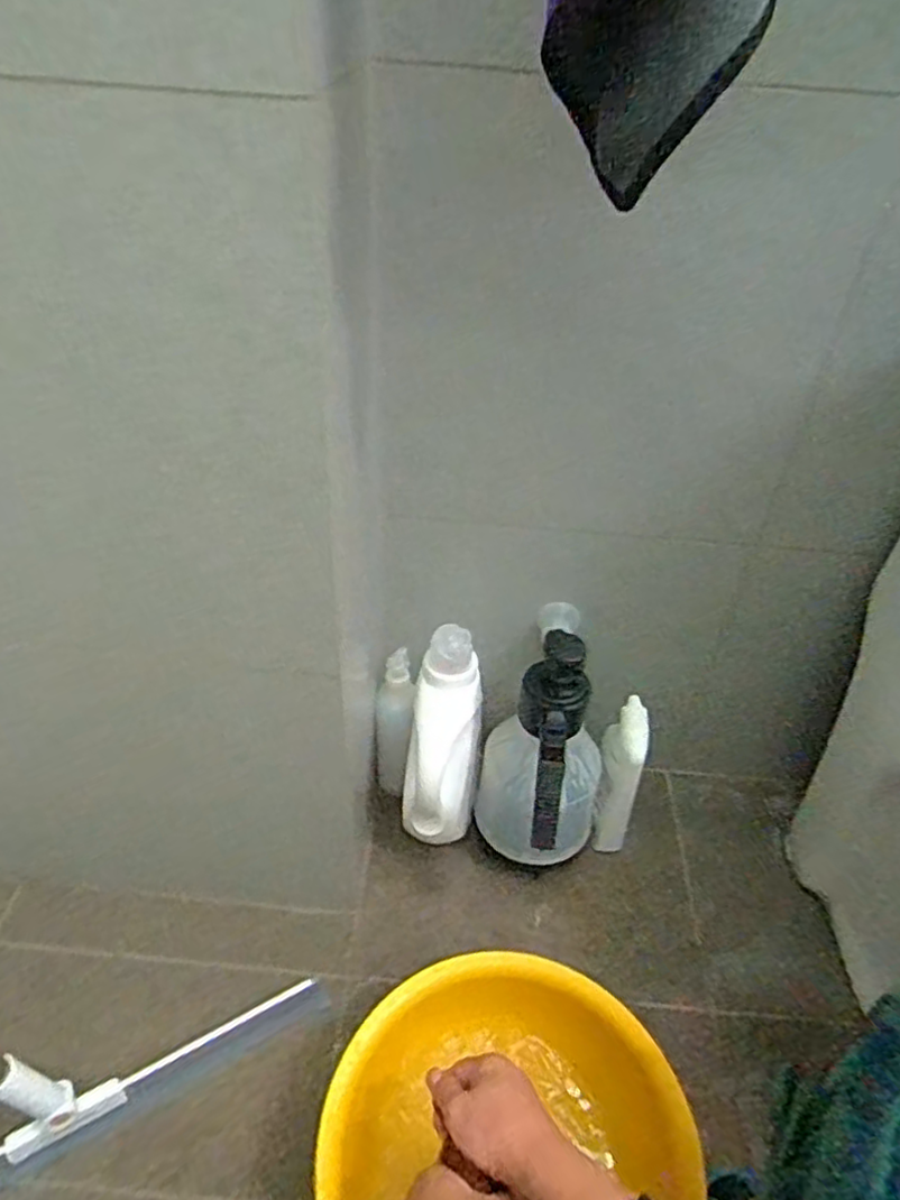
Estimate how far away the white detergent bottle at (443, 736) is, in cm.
84.0
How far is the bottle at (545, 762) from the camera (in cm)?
80.8
